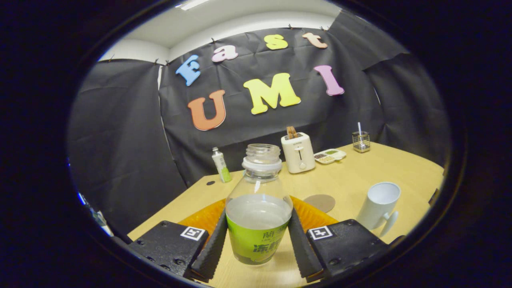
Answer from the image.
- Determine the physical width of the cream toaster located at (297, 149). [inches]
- Around 4.9 in, I'd say.
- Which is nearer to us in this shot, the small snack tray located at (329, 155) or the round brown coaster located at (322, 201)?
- The round brown coaster is closer.
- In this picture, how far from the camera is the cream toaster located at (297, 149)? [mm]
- The camera is 515 mm from the cream toaster located at (297, 149).
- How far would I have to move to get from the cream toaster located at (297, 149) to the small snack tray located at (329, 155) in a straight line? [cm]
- My estimate is 24.8 cm.
